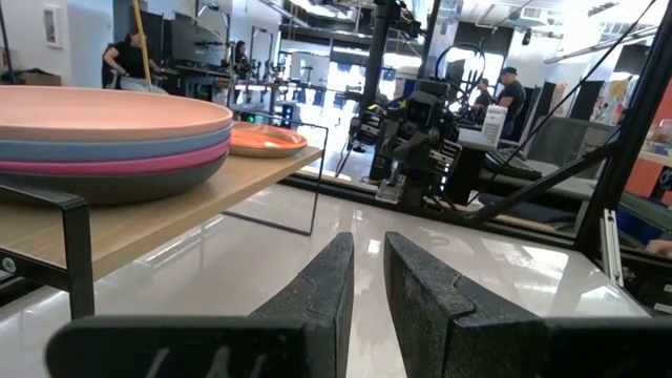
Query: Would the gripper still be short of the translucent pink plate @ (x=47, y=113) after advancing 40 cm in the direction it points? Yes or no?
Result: No
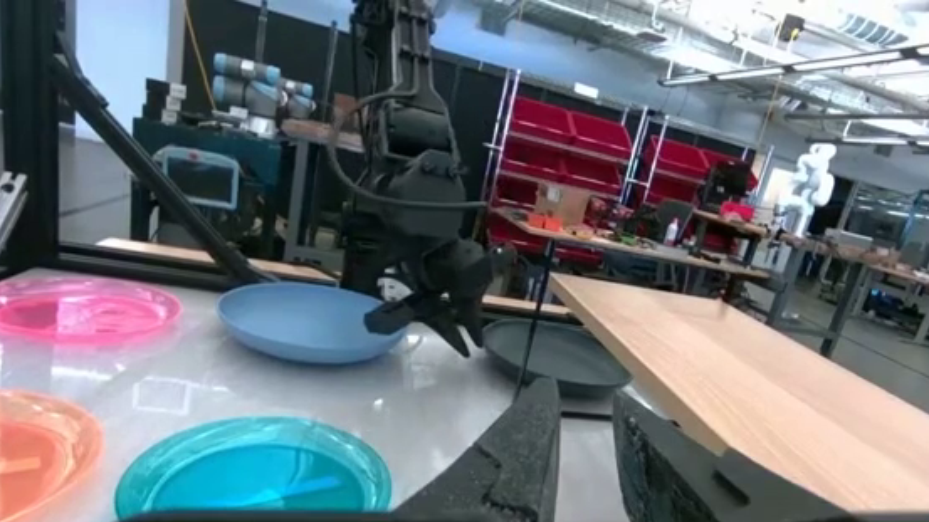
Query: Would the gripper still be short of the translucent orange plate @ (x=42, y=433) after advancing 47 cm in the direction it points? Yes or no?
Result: No
